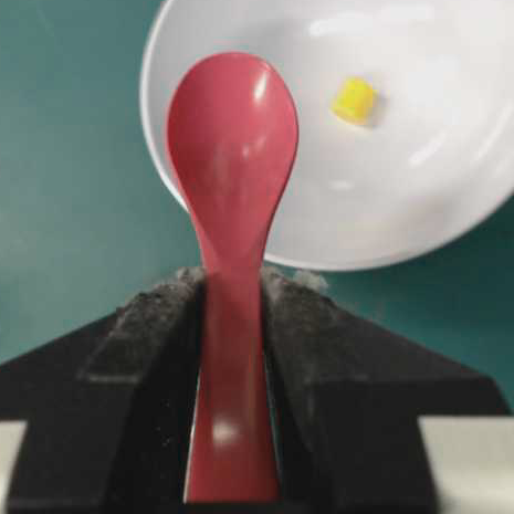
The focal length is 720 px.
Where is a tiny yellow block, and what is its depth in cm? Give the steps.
Position in the image: (355, 101)
Endpoints: (347, 122), (363, 79)
Span in pixels = √((363 - 347)² + (122 - 79)²) = 46 px
Actual span ≈ 1.9 cm
Depth = focal length · actual span / span in pixels = 720 · 1.9 / 46 = 29.7 cm
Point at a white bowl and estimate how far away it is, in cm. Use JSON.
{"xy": [471, 205], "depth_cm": 24.9}
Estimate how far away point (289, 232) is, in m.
0.28
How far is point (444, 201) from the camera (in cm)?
27.1
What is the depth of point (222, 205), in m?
0.17
